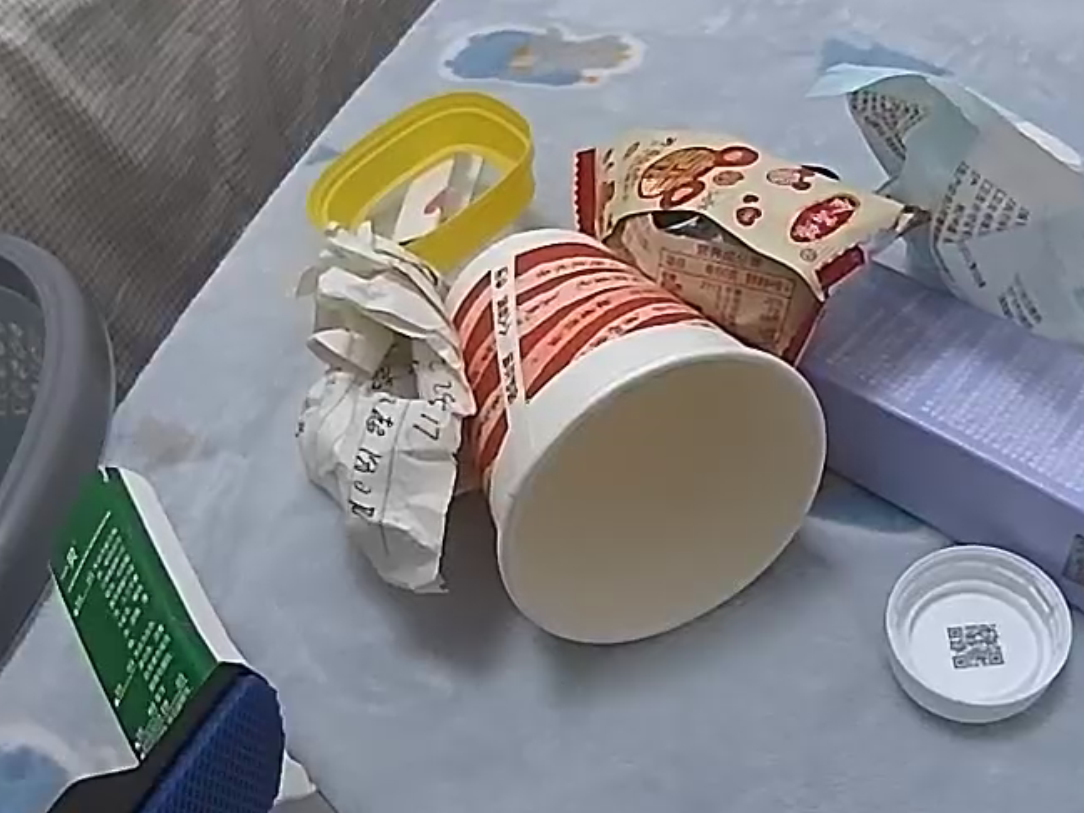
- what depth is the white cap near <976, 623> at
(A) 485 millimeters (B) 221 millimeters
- B
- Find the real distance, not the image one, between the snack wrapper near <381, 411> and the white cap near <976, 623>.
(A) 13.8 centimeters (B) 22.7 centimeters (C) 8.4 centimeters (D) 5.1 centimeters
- A
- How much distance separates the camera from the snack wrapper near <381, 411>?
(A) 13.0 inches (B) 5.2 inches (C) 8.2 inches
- C
